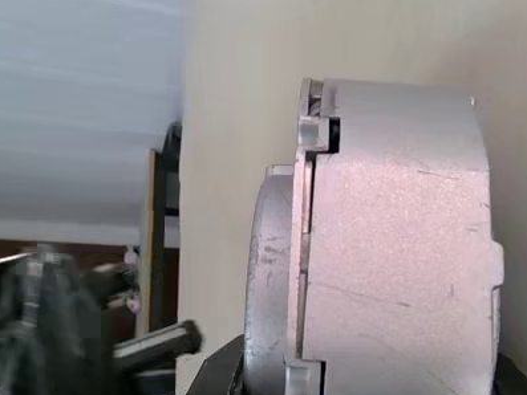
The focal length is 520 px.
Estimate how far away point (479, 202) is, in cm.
7.1
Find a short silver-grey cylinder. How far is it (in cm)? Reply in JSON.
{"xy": [385, 333], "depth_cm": 6.7}
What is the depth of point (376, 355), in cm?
6.7
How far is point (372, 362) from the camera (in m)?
0.07
